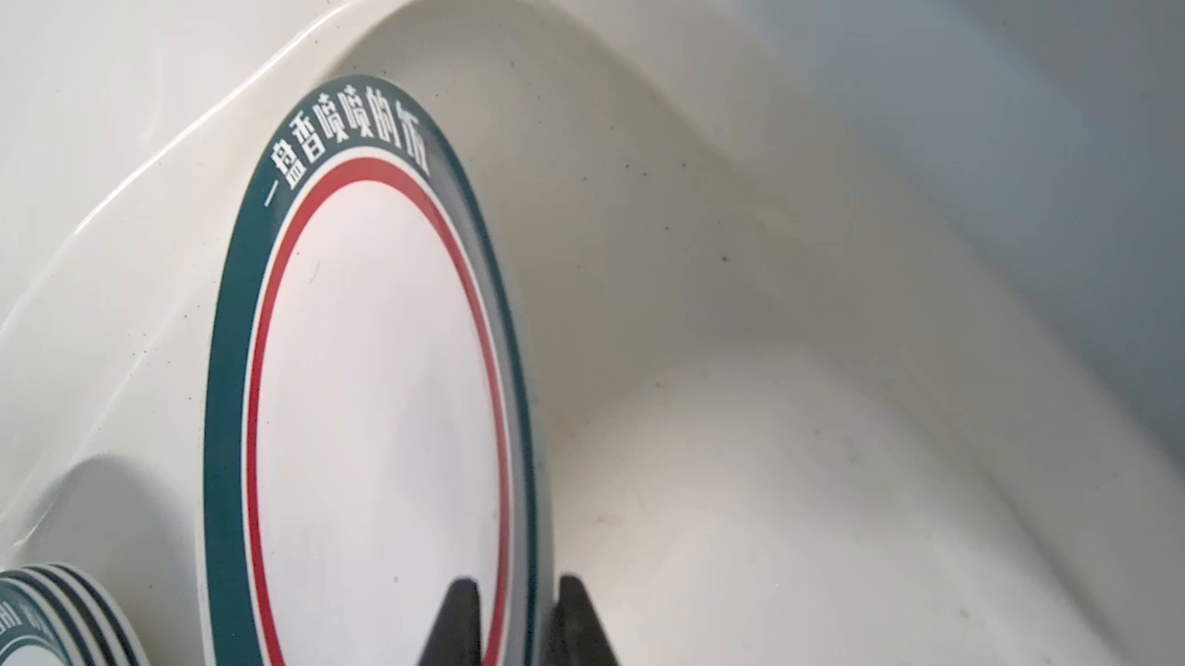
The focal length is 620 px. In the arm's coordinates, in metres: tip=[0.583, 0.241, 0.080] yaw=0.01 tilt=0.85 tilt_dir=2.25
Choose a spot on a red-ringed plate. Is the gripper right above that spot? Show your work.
Red-ringed plate: pixel (380, 394)
Going straight down, the gripper lands at: (629, 534)
Error right in the picture ≈ -0.062 m
Error up in the picture ≈ 0.027 m
Picture right, in the arm's axes = (cos(yaw), sin(yaw)) = (cos(0.01), sin(0.01)) = (1.000, 0.010)
Picture up, in the arm's axes = (-sin(yaw), cos(yaw)) = (-0.010, 1.000)
Move = error right × picture right + error up × picture up = -0.062 × (1.000, 0.010) + 0.027 × (-0.010, 1.000) = (-0.062, 0.026) m
Goal = tip + move = (0.583, 0.241) + (-0.062, 0.026) = (0.521, 0.267) m
Length of the move = √((-0.062)² + 0.026²) = 0.067 m
Lined up (within 0.02 m)? 0.067 ≥ 0.02, so no
